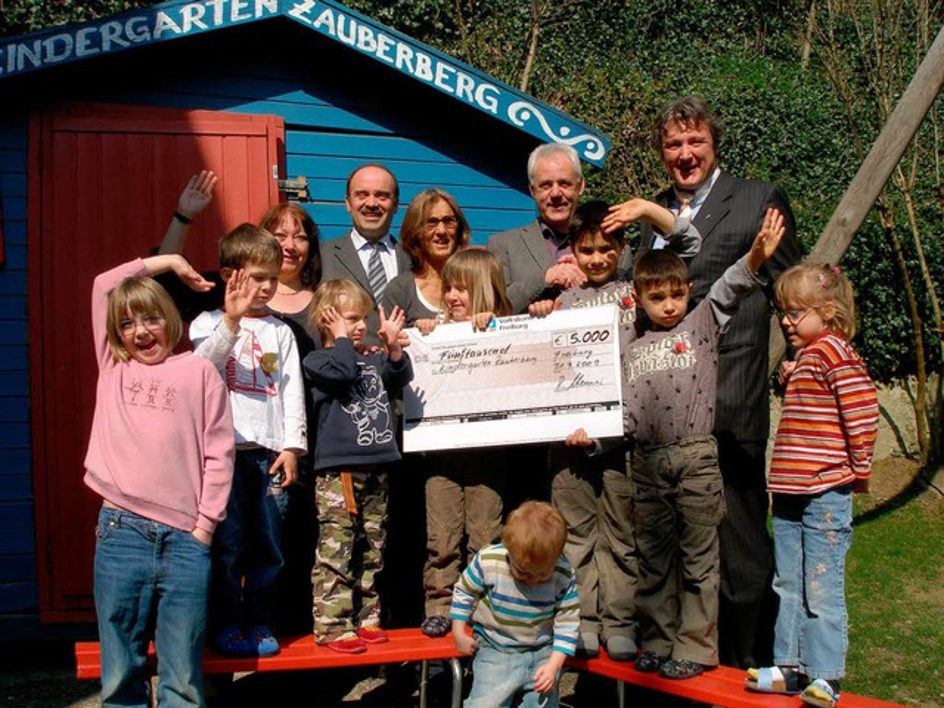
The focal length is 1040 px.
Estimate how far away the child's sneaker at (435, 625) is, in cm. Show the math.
Opposite edges: (420, 626), (451, 626)
Actual size across the line of sight ~ 13.6 cm
Size in the image = 451 - 420 = 31 px
Distance from the camera = focal length * actual size / size in the image = 1040 * 13.6 / 31 = 456.3 cm
